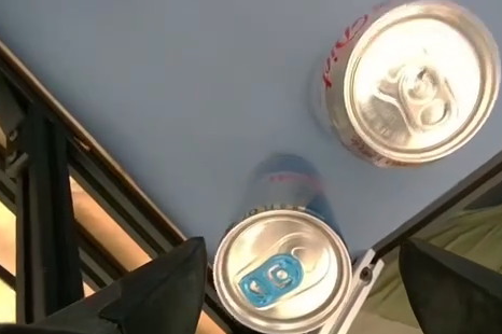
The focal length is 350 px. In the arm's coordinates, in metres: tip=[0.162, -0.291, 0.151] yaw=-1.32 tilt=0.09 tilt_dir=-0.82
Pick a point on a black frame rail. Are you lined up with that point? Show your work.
Black frame rail: pixel (42, 181)
Spot straight below the gripper: (289, 215)
Offset right in the image ≈ -0.123 m
Offset up in the image ≈ 0.005 m
Image right, in the arm's axes = (cos(yaw), sin(yaw)) = (cos(-1.32), sin(-1.32)) = (0.248, -0.969)
Image up, in the arm's axes = (-sin(yaw), cos(yaw)) = (0.969, 0.248)
Move = offset right × image right + offset up × image up = -0.123 × (0.248, -0.969) + 0.005 × (0.969, 0.248) = (-0.026, 0.120) m
New position = tip + move = (0.162, -0.291) + (-0.026, 0.120) = (0.136, -0.171) m
Distance to move = √((-0.026)² + 0.120²) = 0.123 m
Lined up (within 0.02 m)? 0.123 ≥ 0.02, so no
